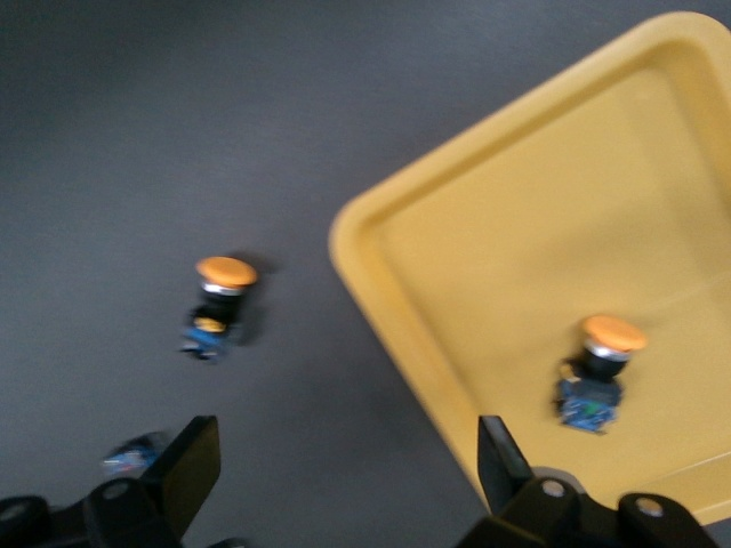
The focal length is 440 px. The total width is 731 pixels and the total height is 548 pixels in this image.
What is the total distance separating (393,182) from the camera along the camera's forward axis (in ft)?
0.94

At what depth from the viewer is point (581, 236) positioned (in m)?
0.31

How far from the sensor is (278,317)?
0.36m

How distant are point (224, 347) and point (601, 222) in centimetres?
30.0

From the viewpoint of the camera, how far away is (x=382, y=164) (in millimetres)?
315

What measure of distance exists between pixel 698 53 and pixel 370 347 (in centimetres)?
28.3

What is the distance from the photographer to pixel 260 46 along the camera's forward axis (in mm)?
306

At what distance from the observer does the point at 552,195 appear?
0.990 feet

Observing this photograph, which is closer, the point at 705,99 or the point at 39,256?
the point at 705,99

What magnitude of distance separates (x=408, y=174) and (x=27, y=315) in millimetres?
367

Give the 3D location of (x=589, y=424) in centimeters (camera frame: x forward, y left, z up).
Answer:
(31.7, -16.0, -10.7)

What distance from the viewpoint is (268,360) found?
14.68 inches

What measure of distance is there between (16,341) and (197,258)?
0.21 metres

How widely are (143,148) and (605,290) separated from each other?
1.184ft

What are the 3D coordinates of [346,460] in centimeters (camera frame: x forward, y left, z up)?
(38.8, 1.9, -16.3)

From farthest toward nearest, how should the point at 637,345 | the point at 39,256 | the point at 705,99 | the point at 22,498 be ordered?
the point at 39,256
the point at 637,345
the point at 705,99
the point at 22,498

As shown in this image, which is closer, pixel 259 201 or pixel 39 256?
pixel 259 201

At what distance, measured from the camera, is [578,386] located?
1.025 ft

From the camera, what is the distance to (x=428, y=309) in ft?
1.10

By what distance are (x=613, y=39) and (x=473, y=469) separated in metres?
0.31

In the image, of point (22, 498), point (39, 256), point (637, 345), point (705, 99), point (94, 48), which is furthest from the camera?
point (39, 256)

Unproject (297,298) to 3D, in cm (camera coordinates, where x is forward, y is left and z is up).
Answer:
(35.4, 5.7, -1.8)

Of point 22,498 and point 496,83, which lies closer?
point 22,498
